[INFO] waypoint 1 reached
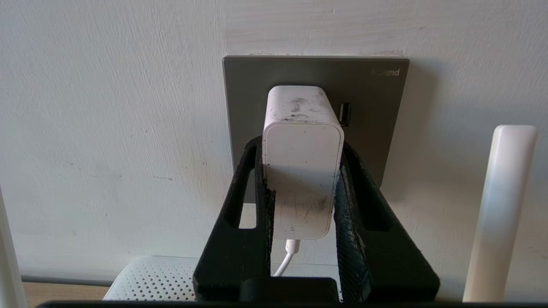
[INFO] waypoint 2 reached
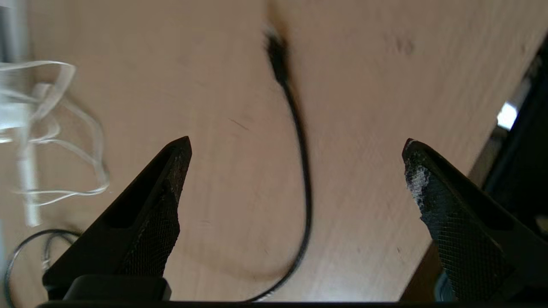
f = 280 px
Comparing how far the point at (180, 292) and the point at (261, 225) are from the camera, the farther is the point at (180, 292).
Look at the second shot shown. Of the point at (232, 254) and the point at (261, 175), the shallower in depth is the point at (261, 175).
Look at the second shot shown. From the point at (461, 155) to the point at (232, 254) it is 22.2 centimeters.
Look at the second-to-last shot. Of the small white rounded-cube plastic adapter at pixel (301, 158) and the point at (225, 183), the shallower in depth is the small white rounded-cube plastic adapter at pixel (301, 158).
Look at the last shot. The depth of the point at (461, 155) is 18.9 centimeters.
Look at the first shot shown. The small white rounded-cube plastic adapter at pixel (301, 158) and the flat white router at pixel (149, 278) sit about 16.6 centimeters from each other.
